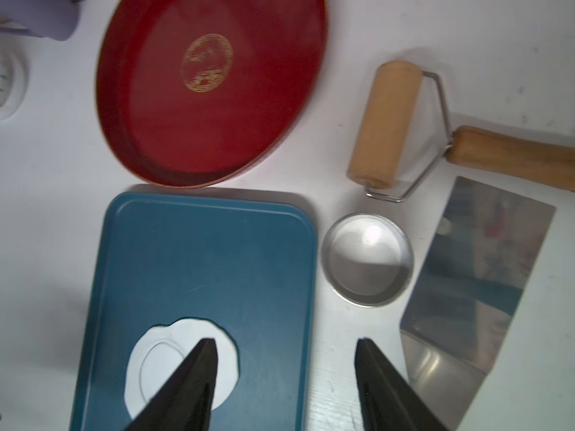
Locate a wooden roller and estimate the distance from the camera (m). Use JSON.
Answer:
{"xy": [383, 123], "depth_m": 0.196}

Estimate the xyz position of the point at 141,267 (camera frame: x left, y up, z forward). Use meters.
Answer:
(0.173, -0.057, 0.286)

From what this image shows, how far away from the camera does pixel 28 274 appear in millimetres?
345

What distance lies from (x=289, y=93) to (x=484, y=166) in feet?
0.615

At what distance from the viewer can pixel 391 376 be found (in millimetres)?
76

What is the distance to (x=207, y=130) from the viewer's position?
0.282m

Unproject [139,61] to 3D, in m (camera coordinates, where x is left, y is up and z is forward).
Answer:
(0.204, 0.197, 0.327)

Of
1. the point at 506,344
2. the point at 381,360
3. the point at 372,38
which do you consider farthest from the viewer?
the point at 372,38

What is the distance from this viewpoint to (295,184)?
0.250 metres

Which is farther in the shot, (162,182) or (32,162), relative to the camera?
(32,162)

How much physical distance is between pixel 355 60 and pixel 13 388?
1.914 feet

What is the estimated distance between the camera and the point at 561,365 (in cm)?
18.2

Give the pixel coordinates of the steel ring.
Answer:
(368, 258)

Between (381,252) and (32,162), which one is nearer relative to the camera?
(381,252)

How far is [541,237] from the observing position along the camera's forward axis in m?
0.192

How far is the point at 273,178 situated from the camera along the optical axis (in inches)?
10.15

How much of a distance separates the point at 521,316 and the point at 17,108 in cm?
69.8

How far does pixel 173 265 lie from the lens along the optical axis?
0.274m

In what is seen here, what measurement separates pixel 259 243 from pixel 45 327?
0.331 metres
